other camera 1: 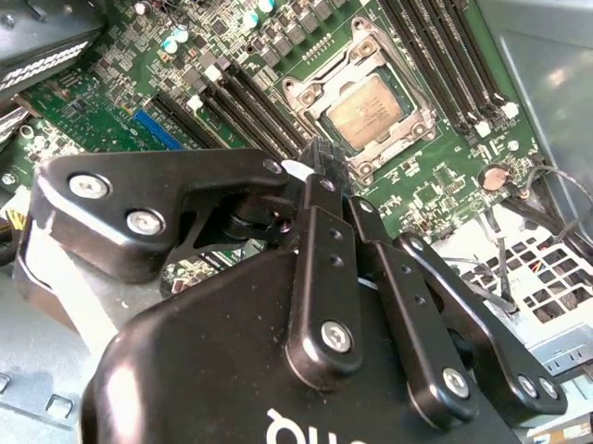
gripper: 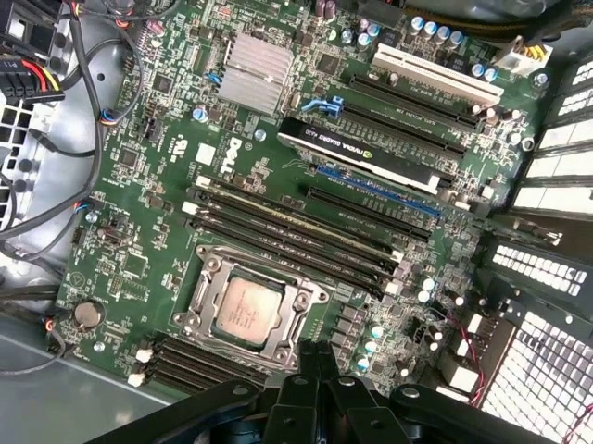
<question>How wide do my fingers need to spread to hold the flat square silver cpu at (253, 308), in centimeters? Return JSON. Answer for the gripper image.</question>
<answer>{"estimate_cm": 4.3}</answer>
